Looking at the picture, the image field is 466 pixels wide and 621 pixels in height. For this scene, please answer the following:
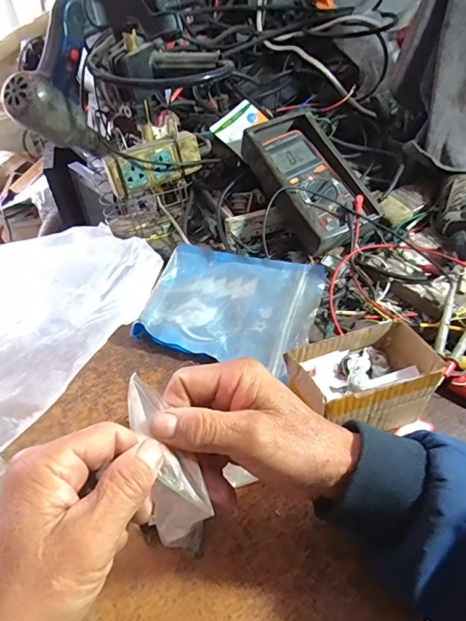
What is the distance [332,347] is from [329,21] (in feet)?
2.70

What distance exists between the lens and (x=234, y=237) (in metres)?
0.60

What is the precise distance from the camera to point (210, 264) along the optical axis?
20.38 inches

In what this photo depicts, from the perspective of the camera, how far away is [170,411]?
0.25 metres

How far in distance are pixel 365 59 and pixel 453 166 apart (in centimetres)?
35.4

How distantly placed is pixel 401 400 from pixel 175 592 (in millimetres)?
227

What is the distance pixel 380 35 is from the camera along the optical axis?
2.589ft

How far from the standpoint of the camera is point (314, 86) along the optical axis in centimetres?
85.4

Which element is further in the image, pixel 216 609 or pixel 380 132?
pixel 380 132

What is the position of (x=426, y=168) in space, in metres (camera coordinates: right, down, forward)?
(0.293, -0.215, 0.613)

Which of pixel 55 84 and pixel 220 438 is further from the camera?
pixel 55 84

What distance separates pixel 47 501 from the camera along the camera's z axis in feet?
0.63

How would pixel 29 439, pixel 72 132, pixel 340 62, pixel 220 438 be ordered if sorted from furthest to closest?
pixel 340 62 > pixel 72 132 > pixel 29 439 > pixel 220 438

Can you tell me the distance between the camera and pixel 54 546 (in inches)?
6.99

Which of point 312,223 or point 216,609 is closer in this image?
point 216,609

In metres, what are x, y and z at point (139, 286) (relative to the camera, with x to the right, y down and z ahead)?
(-0.102, -0.026, 0.441)

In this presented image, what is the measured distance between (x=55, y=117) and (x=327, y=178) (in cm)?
36.1

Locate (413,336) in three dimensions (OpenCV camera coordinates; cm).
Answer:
(16.3, 2.4, 36.4)

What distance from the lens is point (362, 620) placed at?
10.55 inches

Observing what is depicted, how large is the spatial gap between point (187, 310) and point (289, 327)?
124 millimetres

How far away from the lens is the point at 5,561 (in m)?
0.17

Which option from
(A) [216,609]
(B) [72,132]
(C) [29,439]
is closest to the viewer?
(A) [216,609]

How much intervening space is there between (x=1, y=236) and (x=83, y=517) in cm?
205.7
